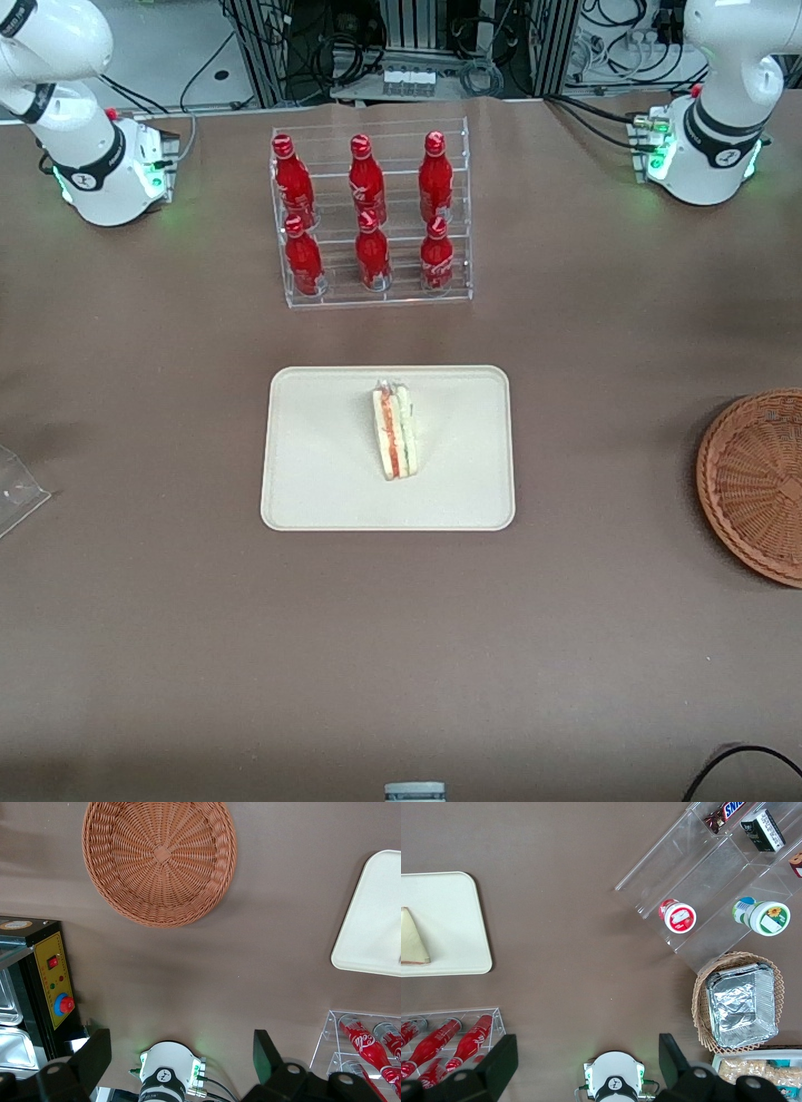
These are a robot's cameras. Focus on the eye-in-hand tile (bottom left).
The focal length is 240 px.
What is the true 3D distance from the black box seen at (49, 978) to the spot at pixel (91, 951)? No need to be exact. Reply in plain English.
It comes to 113 mm.

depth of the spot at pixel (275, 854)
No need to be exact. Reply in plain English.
Close to 491 mm.

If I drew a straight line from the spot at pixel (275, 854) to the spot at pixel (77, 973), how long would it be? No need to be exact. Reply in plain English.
They're about 572 mm apart.

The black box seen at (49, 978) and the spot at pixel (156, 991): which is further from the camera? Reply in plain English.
That would be the spot at pixel (156, 991).

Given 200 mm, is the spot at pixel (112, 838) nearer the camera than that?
no

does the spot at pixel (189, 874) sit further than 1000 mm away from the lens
no

